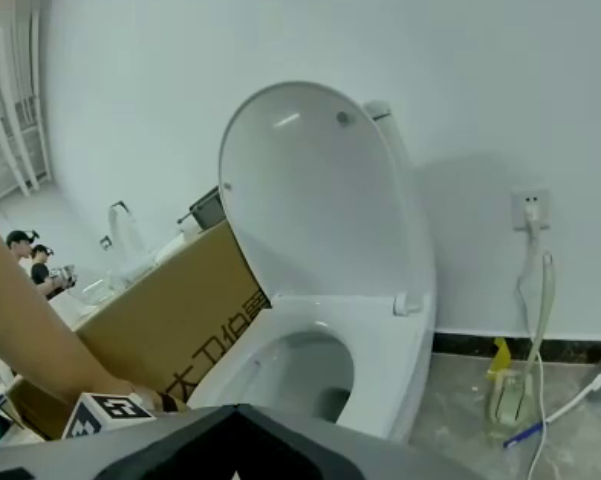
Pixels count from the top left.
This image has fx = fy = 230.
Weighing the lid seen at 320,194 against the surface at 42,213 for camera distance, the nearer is the lid seen at 320,194.
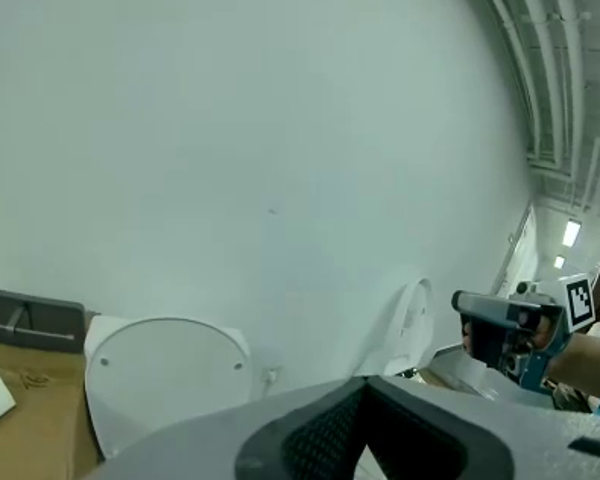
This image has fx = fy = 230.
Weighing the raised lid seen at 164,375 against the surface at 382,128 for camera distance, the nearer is the raised lid seen at 164,375.
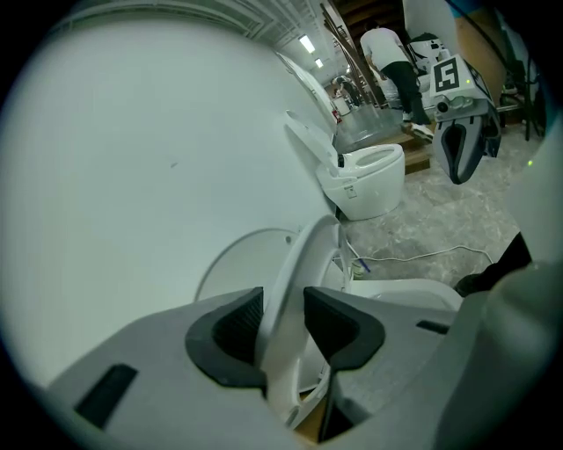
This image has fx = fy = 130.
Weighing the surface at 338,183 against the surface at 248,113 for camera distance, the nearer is the surface at 248,113.
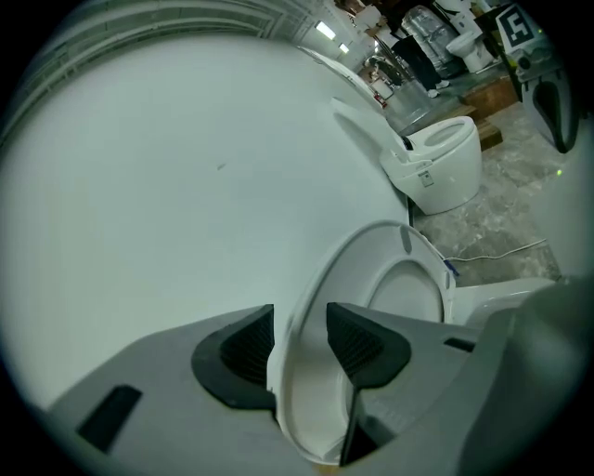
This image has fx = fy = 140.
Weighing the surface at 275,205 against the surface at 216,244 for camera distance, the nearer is the surface at 216,244.
